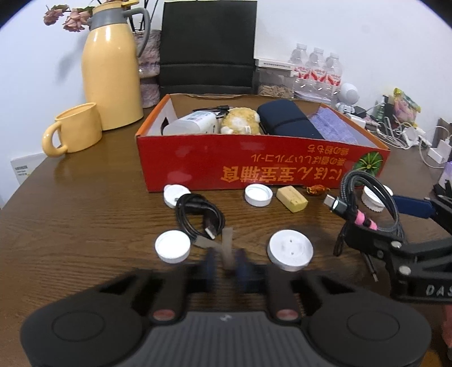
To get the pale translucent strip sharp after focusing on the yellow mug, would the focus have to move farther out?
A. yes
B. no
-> B. no
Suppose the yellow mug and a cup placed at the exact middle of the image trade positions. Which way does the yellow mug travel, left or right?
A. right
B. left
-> A. right
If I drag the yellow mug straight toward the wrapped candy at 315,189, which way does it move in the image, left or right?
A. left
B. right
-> B. right
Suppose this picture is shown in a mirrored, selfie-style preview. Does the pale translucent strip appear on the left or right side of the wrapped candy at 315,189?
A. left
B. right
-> B. right
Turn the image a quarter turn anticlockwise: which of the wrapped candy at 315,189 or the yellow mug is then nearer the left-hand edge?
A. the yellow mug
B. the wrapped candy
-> A. the yellow mug
